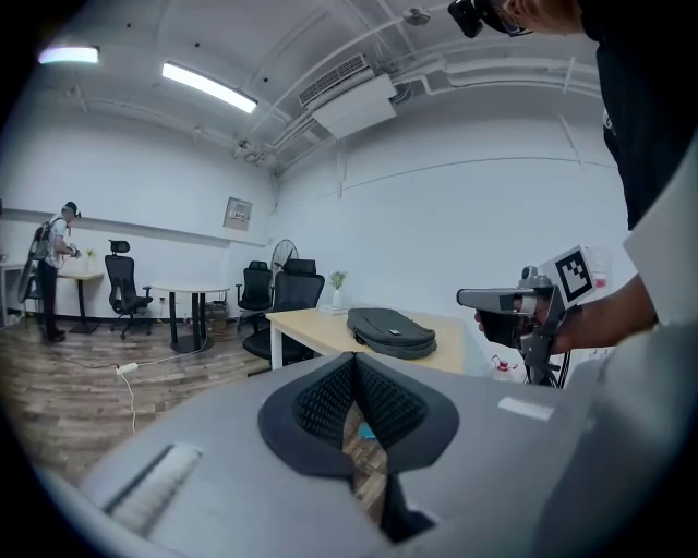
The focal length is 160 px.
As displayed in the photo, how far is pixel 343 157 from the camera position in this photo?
6.479ft

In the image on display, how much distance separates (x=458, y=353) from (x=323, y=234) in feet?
6.319

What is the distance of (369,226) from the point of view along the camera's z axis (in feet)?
5.584

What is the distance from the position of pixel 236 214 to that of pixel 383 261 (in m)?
2.593

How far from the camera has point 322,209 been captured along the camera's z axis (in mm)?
2133

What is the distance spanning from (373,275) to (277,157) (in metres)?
2.795

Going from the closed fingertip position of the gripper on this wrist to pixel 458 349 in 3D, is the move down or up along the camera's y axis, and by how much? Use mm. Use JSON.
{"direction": "down", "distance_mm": 256}

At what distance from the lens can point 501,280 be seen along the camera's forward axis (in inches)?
39.21

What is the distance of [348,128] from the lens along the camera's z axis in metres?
1.593

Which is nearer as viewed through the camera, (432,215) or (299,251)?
(432,215)

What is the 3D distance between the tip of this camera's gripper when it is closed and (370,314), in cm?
77.5

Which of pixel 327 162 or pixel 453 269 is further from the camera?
pixel 327 162

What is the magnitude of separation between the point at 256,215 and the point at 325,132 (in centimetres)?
184.3

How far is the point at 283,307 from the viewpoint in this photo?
4.861ft

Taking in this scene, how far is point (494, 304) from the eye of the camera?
168 millimetres

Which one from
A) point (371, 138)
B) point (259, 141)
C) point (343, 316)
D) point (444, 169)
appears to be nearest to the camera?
point (343, 316)

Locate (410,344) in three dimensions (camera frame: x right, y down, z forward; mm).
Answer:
(207, 243, 532)

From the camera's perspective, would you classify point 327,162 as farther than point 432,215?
Yes

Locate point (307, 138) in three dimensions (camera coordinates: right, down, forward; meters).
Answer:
(-0.705, -2.174, 2.124)

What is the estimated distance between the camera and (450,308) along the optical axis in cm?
120.6

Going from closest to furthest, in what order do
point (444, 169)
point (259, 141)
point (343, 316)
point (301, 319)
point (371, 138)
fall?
point (301, 319), point (343, 316), point (444, 169), point (371, 138), point (259, 141)

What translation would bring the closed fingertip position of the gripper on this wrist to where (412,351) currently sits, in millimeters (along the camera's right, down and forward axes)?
(201, 207, 404)

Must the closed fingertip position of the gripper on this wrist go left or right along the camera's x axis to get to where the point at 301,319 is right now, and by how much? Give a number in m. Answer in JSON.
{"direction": "left", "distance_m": 0.289}

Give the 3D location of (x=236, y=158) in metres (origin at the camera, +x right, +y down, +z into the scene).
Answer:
(-2.028, -2.063, 2.178)

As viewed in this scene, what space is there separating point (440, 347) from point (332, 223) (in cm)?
180.1

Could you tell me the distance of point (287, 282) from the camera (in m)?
1.551

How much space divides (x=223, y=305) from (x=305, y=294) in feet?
6.000
